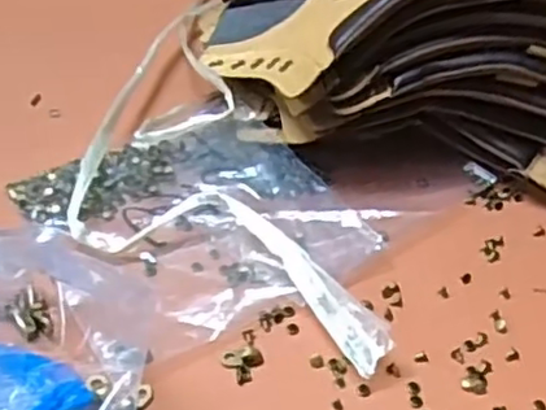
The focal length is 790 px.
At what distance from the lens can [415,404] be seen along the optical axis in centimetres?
32.4

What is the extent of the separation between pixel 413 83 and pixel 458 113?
33mm

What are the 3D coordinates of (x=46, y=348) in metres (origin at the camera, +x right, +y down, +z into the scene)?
(-0.098, 0.063, 0.350)

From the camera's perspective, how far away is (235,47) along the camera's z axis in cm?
49.1

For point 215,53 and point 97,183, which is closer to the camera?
point 97,183

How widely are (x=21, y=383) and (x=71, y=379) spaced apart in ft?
0.068

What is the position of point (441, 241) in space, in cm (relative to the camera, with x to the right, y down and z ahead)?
(8.6, 1.9, 39.8)

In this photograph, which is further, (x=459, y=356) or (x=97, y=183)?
(x=97, y=183)

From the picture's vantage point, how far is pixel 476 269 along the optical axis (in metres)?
0.383

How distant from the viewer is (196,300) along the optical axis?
370 millimetres

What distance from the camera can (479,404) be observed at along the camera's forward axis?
32.3cm

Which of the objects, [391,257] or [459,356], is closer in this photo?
[459,356]

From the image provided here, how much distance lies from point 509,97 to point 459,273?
0.331 ft

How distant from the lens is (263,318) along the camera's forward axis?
36.2cm

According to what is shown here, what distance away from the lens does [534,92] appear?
409 millimetres

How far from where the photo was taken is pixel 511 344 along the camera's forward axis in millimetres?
346

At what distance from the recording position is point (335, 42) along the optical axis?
402mm

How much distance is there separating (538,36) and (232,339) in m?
0.220

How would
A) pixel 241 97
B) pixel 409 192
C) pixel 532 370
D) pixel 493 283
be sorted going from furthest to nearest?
1. pixel 241 97
2. pixel 409 192
3. pixel 493 283
4. pixel 532 370

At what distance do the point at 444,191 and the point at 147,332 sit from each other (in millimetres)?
179

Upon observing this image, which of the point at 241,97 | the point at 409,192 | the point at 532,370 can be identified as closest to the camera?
the point at 532,370

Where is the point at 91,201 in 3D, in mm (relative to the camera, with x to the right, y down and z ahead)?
(-95, -2, 426)

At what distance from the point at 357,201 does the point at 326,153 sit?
0.160ft
